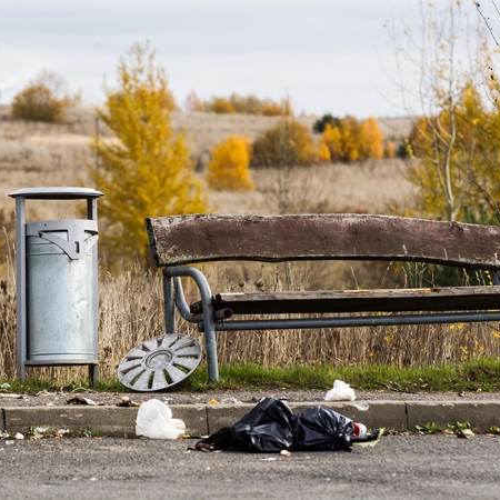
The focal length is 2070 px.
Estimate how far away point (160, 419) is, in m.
10.89
